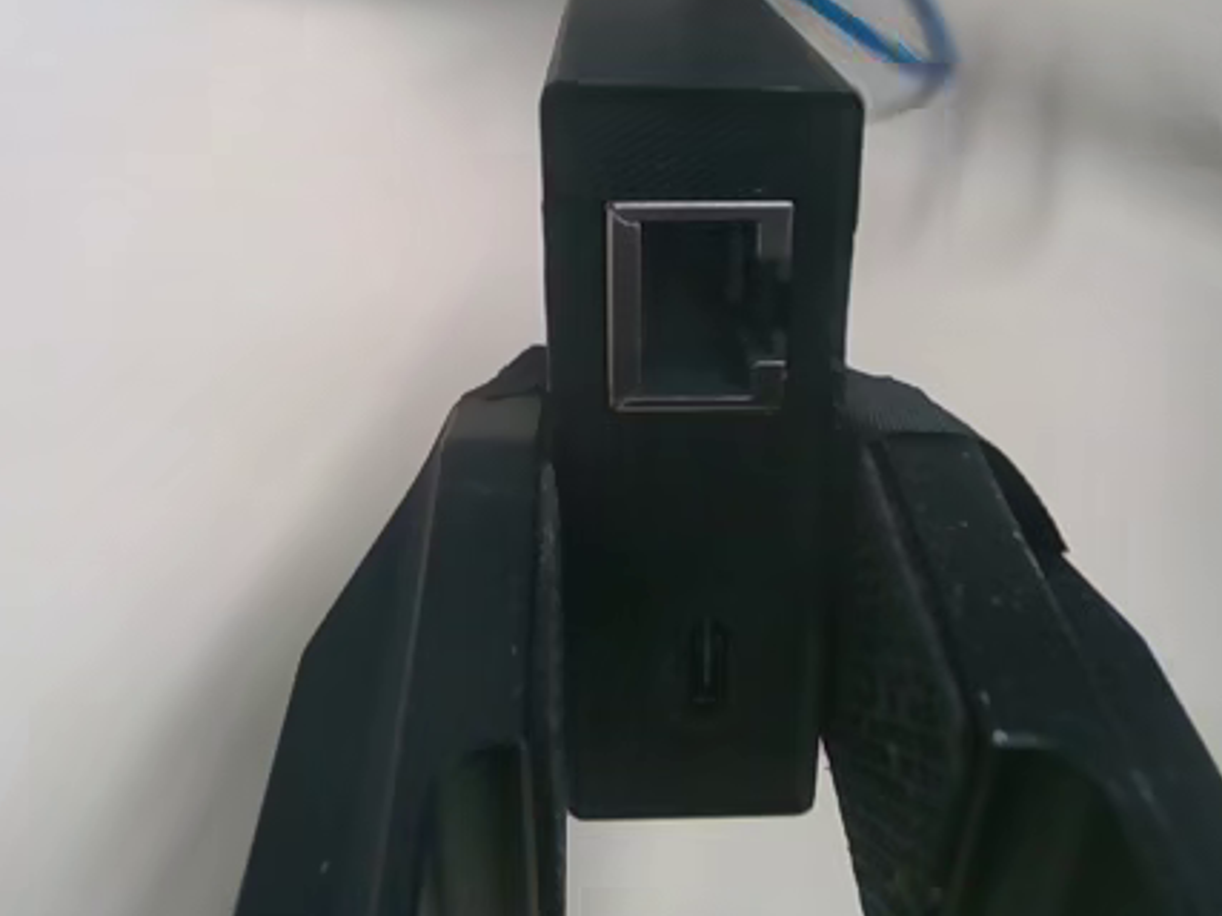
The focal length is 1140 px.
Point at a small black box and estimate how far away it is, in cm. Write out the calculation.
Position in the image: (699, 176)
Edges: (548, 403), (834, 403)
Apparent size = 834 − 548 = 286 px
Physical size ≈ 1.9 cm
Distance = focal length × physical size ÷ apparent size = 1140 × 1.9 ÷ 286 = 7.6 cm
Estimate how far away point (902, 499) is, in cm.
7.3
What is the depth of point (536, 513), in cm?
7.3
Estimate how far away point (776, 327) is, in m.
0.076
